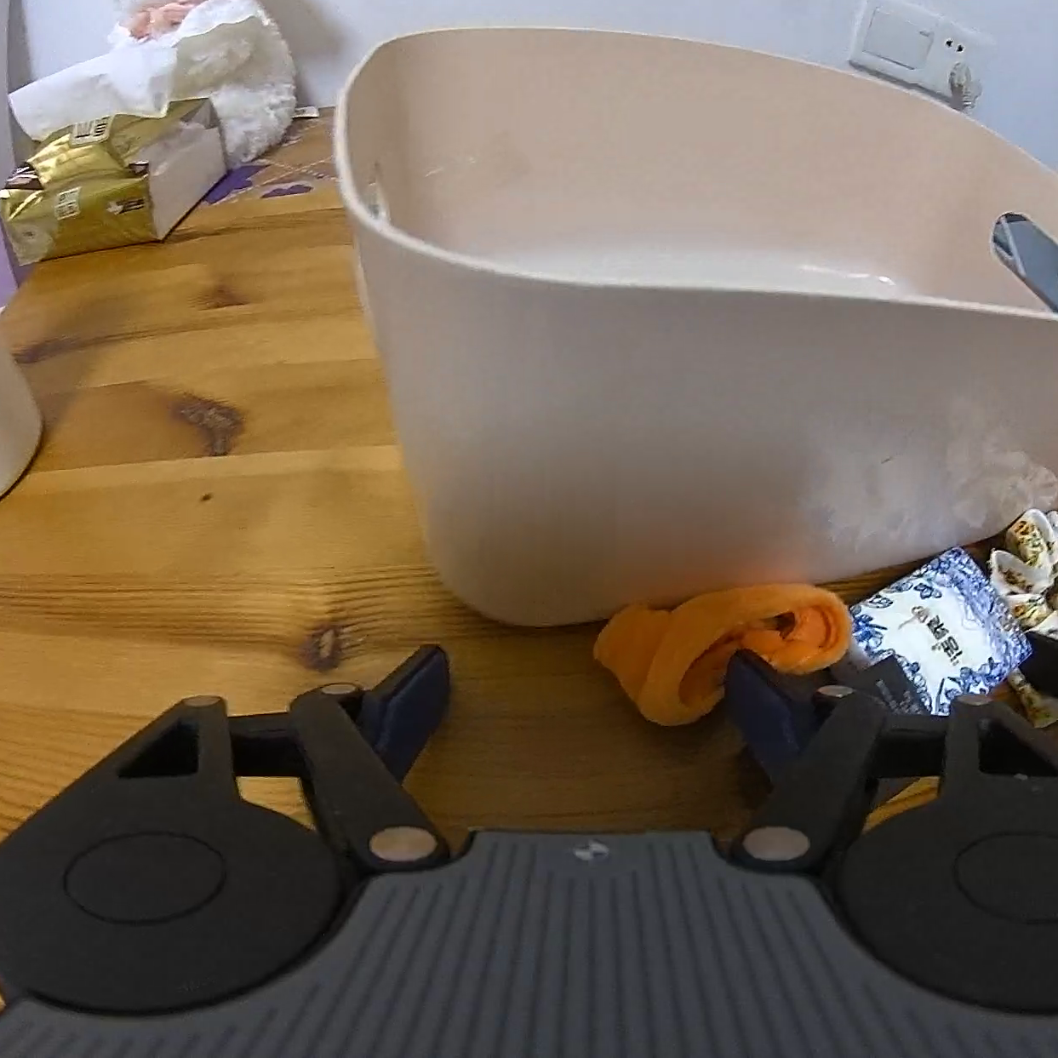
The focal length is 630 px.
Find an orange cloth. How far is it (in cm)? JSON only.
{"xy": [710, 642], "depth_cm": 14.5}
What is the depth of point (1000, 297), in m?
0.263
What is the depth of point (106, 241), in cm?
27.2
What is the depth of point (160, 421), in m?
0.202
